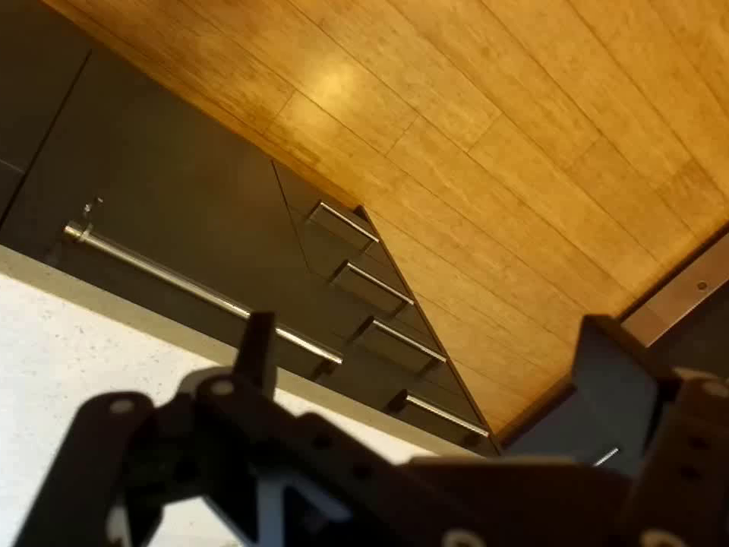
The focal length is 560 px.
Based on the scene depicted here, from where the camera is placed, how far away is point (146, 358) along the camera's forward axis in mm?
482

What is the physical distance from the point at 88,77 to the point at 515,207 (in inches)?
47.28

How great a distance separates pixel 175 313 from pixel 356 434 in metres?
0.24

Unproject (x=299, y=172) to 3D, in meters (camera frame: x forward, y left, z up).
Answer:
(1.421, 0.168, 0.260)

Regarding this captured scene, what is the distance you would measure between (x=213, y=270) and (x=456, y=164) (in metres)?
1.03

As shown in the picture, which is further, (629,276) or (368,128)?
(629,276)

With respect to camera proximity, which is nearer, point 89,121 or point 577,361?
point 577,361

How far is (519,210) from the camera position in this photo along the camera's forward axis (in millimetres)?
1688

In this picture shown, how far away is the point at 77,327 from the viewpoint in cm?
44.4

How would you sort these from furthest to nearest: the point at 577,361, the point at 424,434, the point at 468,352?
the point at 468,352 > the point at 424,434 > the point at 577,361

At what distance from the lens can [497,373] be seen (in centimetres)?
208.0

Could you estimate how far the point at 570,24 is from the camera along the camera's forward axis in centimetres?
140.9

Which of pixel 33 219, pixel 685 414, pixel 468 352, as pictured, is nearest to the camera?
pixel 685 414

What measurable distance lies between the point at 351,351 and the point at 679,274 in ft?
5.51

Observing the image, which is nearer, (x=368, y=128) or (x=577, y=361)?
(x=577, y=361)

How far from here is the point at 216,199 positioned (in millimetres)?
844

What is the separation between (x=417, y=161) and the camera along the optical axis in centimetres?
149.8

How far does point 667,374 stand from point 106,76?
1028 mm

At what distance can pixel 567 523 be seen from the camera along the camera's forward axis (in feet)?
0.28

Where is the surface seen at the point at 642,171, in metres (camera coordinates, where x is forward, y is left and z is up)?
(1.727, -0.820, 0.303)

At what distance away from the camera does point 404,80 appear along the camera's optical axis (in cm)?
136.7

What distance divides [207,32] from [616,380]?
1.24 metres

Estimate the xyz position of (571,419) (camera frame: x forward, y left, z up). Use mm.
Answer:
(2195, -784, -558)
